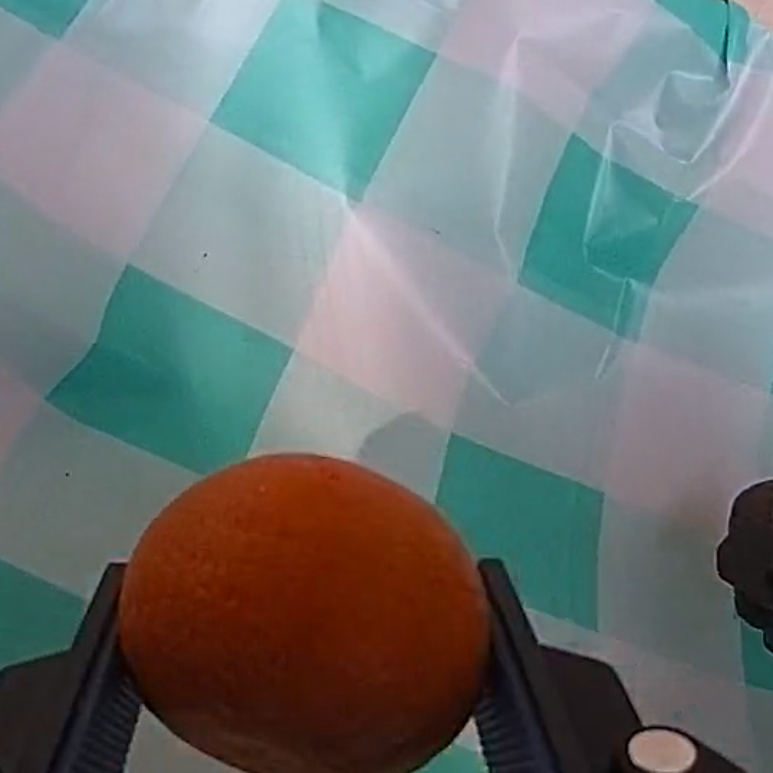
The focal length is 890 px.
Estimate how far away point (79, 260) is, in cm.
24.7
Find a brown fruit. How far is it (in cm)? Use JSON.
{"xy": [301, 614], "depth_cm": 9.1}
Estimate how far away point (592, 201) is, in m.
0.286
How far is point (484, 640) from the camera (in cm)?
10.2
